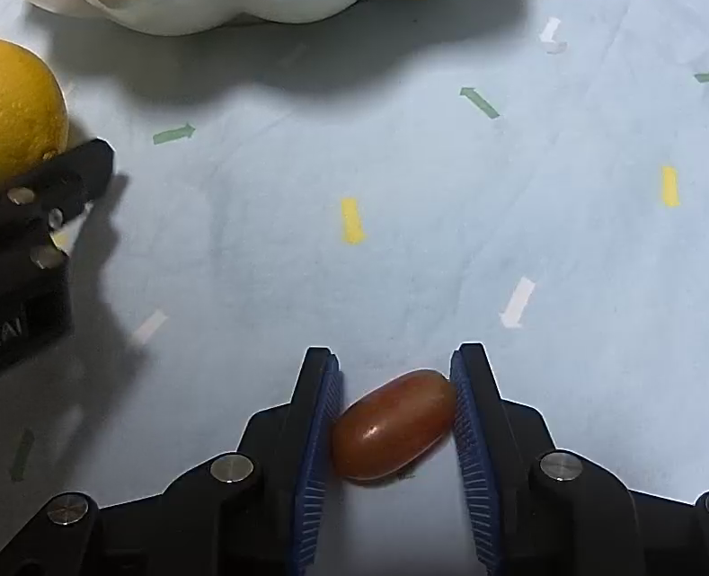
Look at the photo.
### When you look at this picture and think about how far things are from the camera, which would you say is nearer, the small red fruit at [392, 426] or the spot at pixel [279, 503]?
In the comparison between the small red fruit at [392, 426] and the spot at pixel [279, 503], the closer to the camera is the spot at pixel [279, 503].

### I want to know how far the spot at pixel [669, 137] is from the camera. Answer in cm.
From the viewpoint of this photo, the spot at pixel [669, 137] is 15.3 cm away.

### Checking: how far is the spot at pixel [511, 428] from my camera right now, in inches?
Seen from the camera, the spot at pixel [511, 428] lies at a depth of 3.6 in.

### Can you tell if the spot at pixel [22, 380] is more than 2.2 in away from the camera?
yes

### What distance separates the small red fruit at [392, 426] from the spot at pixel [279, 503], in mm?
The small red fruit at [392, 426] and the spot at pixel [279, 503] are 38 mm apart.

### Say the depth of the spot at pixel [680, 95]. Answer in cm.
The distance between the lens and the spot at pixel [680, 95] is 16.0 cm.

